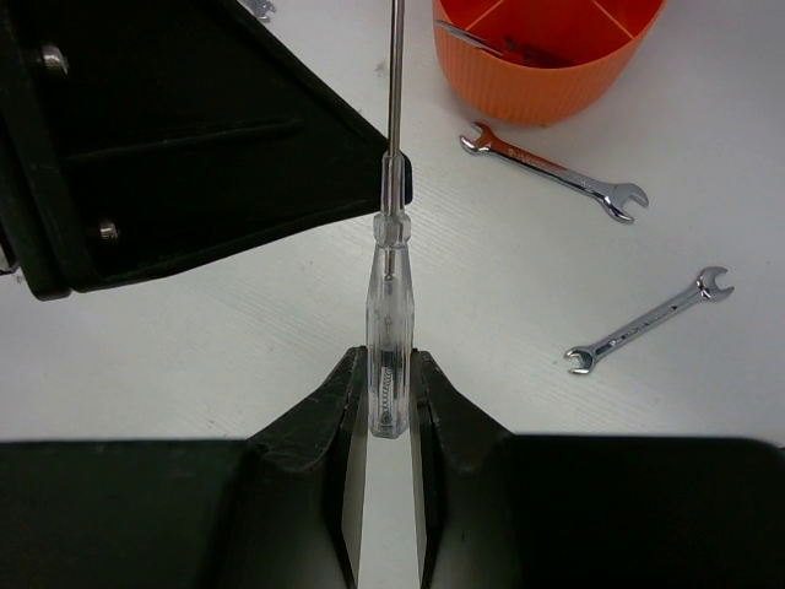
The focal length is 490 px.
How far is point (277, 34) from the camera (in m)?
0.415
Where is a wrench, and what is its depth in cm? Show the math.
Pixel: (611, 195)
Opposite edges: (479, 135), (624, 202)
Apparent size = sqrt((624 - 479)^2 + (202 - 135)^2) = 160 px
Actual size ≈ 12.1 cm
Depth = focal length * actual size / apparent size = 490 * 12.1 / 160 = 37.1 cm
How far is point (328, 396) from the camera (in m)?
0.101
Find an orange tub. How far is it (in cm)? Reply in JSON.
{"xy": [593, 33], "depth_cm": 30.7}
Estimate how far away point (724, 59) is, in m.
0.372
